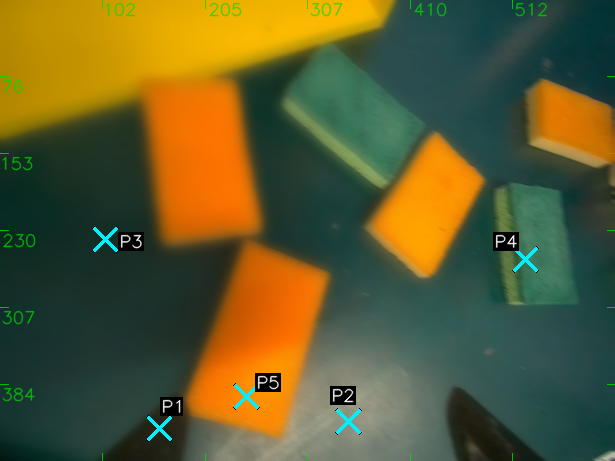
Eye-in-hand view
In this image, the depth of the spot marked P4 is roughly 9.8 inches.
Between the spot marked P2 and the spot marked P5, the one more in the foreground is the spot marked P5.
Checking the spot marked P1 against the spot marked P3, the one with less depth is the spot marked P1.
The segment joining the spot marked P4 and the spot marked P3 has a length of 14.5 inches.
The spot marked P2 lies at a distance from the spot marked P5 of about 3.5 inches.
